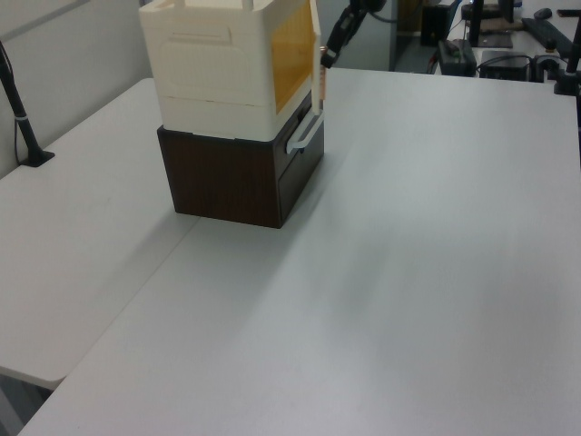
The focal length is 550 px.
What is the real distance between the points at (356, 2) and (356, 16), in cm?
2.3
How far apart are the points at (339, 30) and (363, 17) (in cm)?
7.5
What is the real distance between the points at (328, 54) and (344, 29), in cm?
8.0
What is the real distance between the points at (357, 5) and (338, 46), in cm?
7.3
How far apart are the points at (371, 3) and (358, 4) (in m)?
0.022
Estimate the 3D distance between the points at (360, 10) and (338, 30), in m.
0.049
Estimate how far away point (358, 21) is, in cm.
94.9
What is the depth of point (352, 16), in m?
0.930
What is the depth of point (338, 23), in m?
0.918
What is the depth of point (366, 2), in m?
0.910
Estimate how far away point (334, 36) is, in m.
0.940
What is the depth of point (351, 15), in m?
0.930
